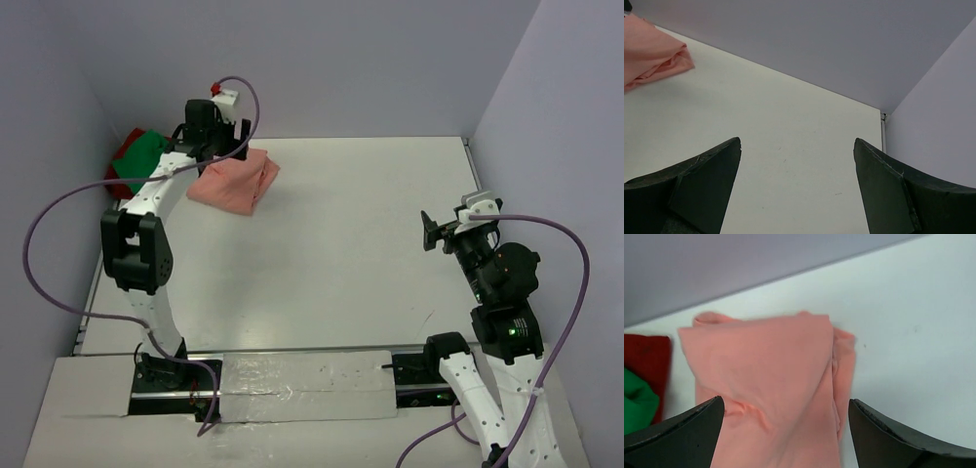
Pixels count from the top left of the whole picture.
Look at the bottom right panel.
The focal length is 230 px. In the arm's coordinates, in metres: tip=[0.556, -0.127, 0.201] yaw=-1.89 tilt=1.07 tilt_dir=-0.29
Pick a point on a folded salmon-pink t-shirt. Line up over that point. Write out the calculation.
Folded salmon-pink t-shirt: at (766, 373)
Spot straight below the gripper: (796, 410)
Error right in the picture ~ -0.040 m
Error up in the picture ~ 0.047 m
Picture right, in the arm's axes = (cos(yaw), sin(yaw)) = (cos(-1.89), sin(-1.89)) = (-0.314, -0.949)
Picture up, in the arm's axes = (-sin(yaw), cos(yaw)) = (0.949, -0.314)
Move = error right * picture right + error up * picture up = -0.040 * (-0.314, -0.949) + 0.047 * (0.949, -0.314) = (0.057, 0.023) m
New position = tip + move = (0.556, -0.127) + (0.057, 0.023) = (0.613, -0.104) m
Length of the move = sqrt(0.057**2 + 0.023**2) = 0.061 m
Lined up already (within 0.02 m)? 0.061 >= 0.02, so no
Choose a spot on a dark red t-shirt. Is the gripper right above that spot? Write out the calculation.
Dark red t-shirt: at (646, 353)
Spot straight below the gripper: (796, 410)
Error right in the picture ~ -0.220 m
Error up in the picture ~ 0.080 m
Picture right, in the arm's axes = (cos(yaw), sin(yaw)) = (cos(-1.89), sin(-1.89)) = (-0.314, -0.949)
Picture up, in the arm's axes = (-sin(yaw), cos(yaw)) = (0.949, -0.314)
Move = error right * picture right + error up * picture up = -0.220 * (-0.314, -0.949) + 0.080 * (0.949, -0.314) = (0.145, 0.184) m
New position = tip + move = (0.556, -0.127) + (0.145, 0.184) = (0.701, 0.057) m
Length of the move = sqrt(0.145**2 + 0.184**2) = 0.234 m
Lined up (within 0.02 m)? 0.234 >= 0.02, so no
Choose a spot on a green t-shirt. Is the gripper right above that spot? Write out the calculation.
Green t-shirt: at (629, 399)
Spot straight below the gripper: (796, 410)
Error right in the picture ~ -0.206 m
Error up in the picture ~ 0.010 m
Picture right, in the arm's axes = (cos(yaw), sin(yaw)) = (cos(-1.89), sin(-1.89)) = (-0.314, -0.949)
Picture up, in the arm's axes = (-sin(yaw), cos(yaw)) = (0.949, -0.314)
Move = error right * picture right + error up * picture up = -0.206 * (-0.314, -0.949) + 0.010 * (0.949, -0.314) = (0.074, 0.192) m
New position = tip + move = (0.556, -0.127) + (0.074, 0.192) = (0.630, 0.065) m
Length of the move = sqrt(0.074**2 + 0.192**2) = 0.206 m
Lined up (within 0.02 m)? 0.206 >= 0.02, so no
